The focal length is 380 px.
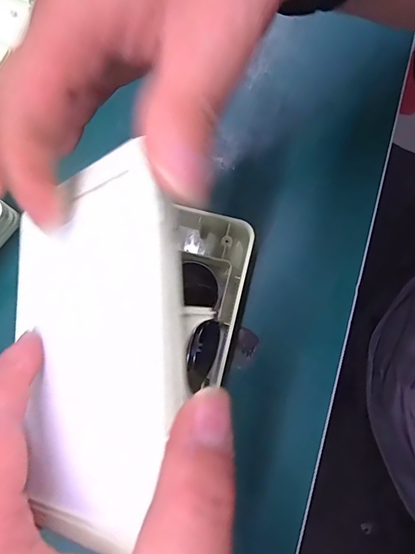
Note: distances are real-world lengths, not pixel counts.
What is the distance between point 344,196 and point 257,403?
0.172m

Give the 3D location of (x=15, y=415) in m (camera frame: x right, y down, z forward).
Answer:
(-0.066, 0.046, 0.139)

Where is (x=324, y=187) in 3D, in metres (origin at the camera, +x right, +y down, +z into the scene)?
(0.096, -0.074, 0.304)

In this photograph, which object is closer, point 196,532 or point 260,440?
point 196,532

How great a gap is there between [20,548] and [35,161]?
0.381 feet

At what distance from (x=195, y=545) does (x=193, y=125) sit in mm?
111

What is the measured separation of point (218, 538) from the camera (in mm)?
103

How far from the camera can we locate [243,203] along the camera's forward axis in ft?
0.996

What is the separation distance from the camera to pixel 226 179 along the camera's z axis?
303mm

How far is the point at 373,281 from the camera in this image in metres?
0.440

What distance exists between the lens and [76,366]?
6.59 inches

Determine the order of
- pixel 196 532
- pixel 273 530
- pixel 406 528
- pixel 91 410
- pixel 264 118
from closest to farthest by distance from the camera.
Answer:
pixel 196 532
pixel 91 410
pixel 273 530
pixel 264 118
pixel 406 528

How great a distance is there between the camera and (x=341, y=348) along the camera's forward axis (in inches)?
11.46

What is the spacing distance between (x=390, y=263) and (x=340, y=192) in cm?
18.2

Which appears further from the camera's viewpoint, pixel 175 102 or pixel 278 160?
pixel 278 160

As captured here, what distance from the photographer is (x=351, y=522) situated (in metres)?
0.432

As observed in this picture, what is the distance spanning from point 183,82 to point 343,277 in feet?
0.746

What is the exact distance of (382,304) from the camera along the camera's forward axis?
0.430 meters

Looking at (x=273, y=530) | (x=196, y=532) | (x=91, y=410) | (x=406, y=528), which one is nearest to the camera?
(x=196, y=532)

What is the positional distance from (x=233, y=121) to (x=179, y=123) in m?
0.212

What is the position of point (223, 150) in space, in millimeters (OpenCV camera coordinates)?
(14, -105, 303)

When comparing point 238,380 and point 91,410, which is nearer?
point 91,410

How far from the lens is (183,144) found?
111 mm
